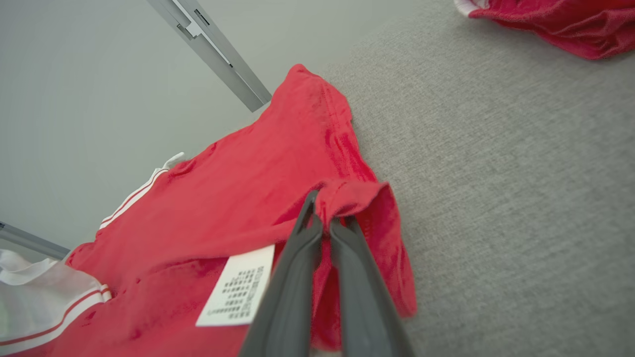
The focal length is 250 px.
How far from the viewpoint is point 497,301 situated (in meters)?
0.083

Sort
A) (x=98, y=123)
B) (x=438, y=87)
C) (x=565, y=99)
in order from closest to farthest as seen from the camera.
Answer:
(x=565, y=99) → (x=438, y=87) → (x=98, y=123)

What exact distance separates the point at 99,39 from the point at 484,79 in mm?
714

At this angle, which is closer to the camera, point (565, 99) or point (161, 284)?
point (565, 99)

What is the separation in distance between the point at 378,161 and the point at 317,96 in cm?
9.0

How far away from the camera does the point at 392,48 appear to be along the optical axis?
0.230m

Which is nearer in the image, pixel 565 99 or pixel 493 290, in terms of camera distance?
pixel 493 290

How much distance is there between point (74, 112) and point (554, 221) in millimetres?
887

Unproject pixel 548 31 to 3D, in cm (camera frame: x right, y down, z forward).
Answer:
(12.8, -8.0, 12.8)

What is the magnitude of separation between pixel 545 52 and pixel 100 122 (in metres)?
0.856

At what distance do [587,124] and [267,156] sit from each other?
0.191 m

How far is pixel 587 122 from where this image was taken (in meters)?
0.100

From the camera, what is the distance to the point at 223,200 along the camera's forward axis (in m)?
0.202

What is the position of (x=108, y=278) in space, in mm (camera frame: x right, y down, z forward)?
(-206, 103, 235)

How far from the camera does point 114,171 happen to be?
730 millimetres

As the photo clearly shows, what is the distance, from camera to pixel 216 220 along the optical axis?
187 mm

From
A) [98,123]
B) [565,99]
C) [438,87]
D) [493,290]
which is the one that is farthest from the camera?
[98,123]

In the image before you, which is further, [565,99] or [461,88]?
[461,88]

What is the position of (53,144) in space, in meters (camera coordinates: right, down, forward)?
(-0.726, -0.087, 0.643)

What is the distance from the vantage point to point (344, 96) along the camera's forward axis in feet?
0.666

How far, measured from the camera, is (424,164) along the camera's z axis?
0.424 ft

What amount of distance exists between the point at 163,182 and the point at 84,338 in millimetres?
174

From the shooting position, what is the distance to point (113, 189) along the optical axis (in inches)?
30.40
